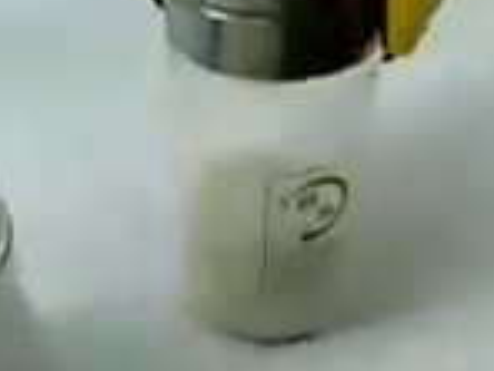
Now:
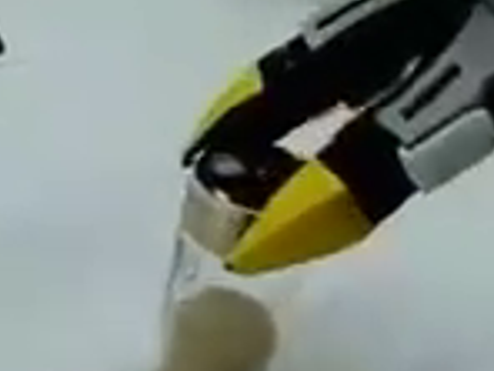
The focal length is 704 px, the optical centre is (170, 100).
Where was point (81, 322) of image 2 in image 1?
hidden
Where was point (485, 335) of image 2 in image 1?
out of view
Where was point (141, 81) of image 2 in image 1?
out of view
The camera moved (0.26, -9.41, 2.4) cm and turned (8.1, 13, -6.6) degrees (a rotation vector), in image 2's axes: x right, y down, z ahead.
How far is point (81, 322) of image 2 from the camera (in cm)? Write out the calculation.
In image 1: hidden, so can't triangulate
Estimated depth ≈ 34.1 cm
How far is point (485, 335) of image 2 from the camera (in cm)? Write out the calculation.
In image 1: out of view, so can't triangulate
Estimated depth ≈ 36.8 cm
